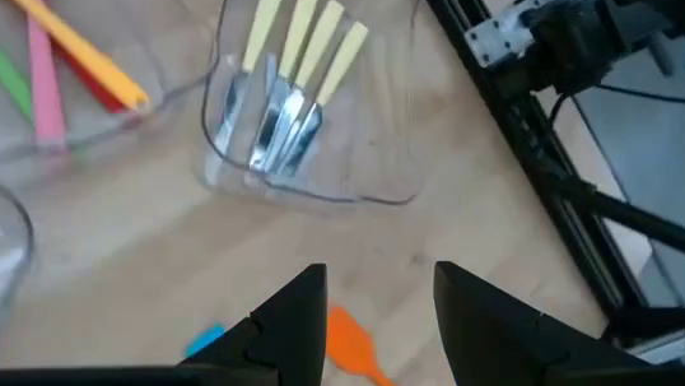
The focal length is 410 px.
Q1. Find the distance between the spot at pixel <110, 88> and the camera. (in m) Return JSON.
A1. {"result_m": 0.300}

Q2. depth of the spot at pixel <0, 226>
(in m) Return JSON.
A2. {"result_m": 0.271}

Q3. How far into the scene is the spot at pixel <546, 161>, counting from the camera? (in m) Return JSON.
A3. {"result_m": 0.518}

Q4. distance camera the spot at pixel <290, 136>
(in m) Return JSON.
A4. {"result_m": 0.382}

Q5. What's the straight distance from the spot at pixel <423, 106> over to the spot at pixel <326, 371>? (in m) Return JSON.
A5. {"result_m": 0.298}

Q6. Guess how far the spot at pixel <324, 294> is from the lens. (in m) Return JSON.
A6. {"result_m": 0.090}

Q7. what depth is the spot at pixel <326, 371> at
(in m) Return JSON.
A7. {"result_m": 0.353}

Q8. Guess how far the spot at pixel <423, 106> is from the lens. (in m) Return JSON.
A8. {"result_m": 0.470}

